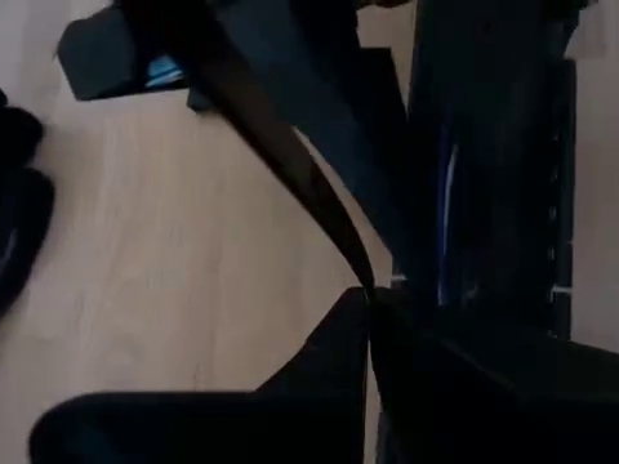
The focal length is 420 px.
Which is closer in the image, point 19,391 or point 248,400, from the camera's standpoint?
point 248,400

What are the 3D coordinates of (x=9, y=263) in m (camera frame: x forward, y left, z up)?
(0.247, 0.171, -0.018)

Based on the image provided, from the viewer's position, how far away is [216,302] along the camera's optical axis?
20.5 centimetres

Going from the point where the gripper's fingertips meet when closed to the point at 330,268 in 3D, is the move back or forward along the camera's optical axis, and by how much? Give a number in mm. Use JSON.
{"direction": "forward", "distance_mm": 78}

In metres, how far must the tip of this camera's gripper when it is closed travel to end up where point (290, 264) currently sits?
0.09

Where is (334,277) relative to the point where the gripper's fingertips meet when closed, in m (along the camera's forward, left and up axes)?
(0.076, 0.005, 0.000)

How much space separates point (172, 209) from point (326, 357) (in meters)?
0.18

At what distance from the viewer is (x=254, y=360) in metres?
0.19

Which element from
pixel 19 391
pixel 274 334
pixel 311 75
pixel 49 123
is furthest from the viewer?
pixel 49 123

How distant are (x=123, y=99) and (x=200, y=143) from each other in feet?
0.22

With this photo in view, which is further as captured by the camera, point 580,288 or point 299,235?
point 299,235

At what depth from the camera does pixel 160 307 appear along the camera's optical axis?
8.52 inches

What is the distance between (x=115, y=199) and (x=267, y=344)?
0.12 metres

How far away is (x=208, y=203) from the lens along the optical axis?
218 mm

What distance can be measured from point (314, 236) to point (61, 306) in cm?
15.5

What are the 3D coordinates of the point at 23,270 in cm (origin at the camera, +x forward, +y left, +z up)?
(25.2, 16.7, -2.2)

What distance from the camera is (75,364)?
23.0cm

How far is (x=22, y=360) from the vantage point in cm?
24.4

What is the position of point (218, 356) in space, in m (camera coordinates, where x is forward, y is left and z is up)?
(0.199, 0.043, -0.059)

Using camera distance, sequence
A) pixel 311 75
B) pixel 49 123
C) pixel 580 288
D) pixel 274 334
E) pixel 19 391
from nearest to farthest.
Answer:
pixel 311 75 → pixel 580 288 → pixel 274 334 → pixel 19 391 → pixel 49 123

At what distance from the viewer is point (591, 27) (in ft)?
0.54

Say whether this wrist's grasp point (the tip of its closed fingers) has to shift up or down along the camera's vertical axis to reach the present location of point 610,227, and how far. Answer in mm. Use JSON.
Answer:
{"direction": "up", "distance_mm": 22}

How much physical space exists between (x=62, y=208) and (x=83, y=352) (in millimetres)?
87

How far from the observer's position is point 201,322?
206 mm

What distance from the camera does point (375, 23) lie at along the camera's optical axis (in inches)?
7.94

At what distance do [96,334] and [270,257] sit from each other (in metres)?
0.11

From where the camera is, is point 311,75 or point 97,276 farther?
point 97,276
